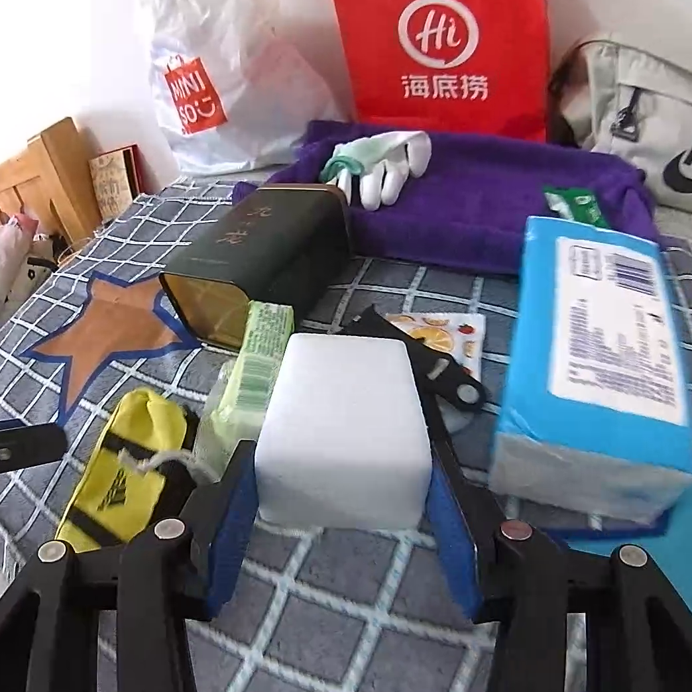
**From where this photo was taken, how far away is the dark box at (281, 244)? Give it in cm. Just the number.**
23.6

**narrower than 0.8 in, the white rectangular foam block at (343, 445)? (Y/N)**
N.

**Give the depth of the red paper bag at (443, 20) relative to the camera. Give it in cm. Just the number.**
31.1

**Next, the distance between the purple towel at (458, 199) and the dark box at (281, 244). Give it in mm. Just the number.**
198

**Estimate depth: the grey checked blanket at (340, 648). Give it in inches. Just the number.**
5.3

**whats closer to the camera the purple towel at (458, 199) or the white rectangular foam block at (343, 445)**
white rectangular foam block

